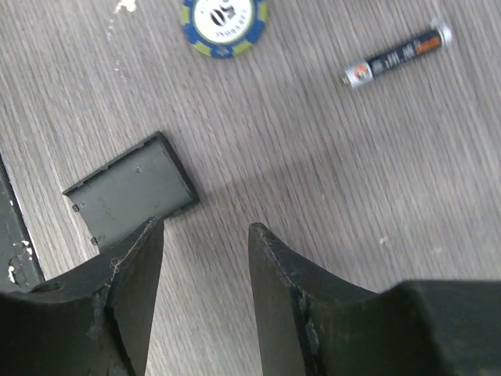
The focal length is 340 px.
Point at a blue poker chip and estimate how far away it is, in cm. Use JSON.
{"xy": [221, 23], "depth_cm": 15.4}
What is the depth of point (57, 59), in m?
0.176
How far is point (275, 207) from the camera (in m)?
0.160
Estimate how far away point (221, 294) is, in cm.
16.9
